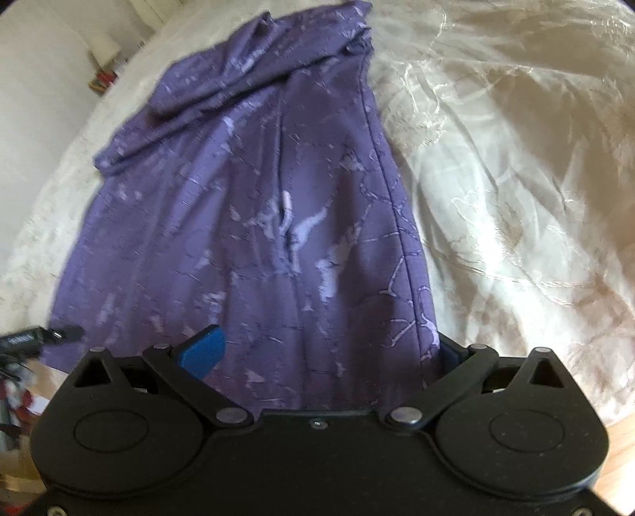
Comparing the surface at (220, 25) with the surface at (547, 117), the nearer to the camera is the surface at (547, 117).
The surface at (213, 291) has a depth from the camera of 18 cm.
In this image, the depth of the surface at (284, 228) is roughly 18 cm.
